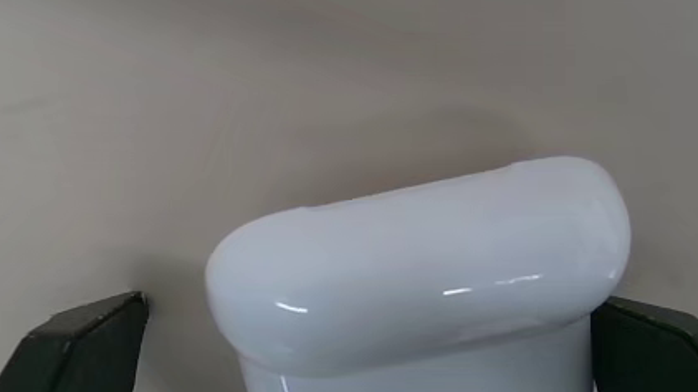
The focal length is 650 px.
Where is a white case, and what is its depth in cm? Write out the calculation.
Location: (419, 329)
Opposite edges: (243, 374), (604, 300)
Size in the image = √((604 − 243)² + (374 − 300)²) = 369 px
Physical size ≈ 4.7 cm
Distance = focal length × physical size ÷ size in the image = 650 × 4.7 ÷ 369 = 8.3 cm
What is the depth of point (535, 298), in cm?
7.6
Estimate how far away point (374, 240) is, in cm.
7.8
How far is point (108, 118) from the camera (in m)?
0.093
